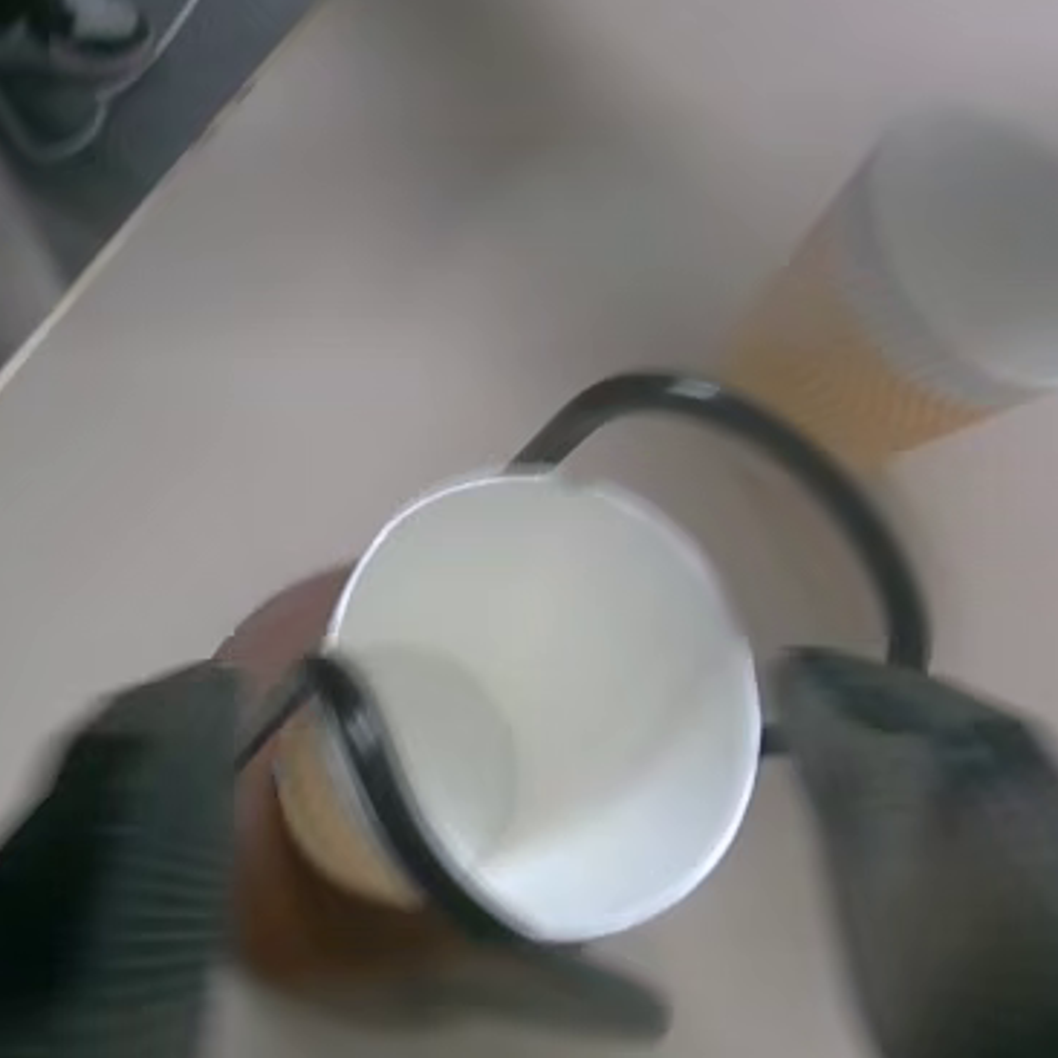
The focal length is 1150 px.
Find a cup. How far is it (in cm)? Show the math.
Location: (929, 302)
Endpoints: (824, 217), (1051, 392)
Span in the image = sqrt((1051 - 824)^2 + (392 - 217)^2) = 287 px
Real span ≈ 6.2 cm
Distance = focal length * real span / span in the image = 1150 * 6.2 / 287 = 24.8 cm
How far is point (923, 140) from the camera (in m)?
0.259
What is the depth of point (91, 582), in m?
0.256
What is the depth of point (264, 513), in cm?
27.2
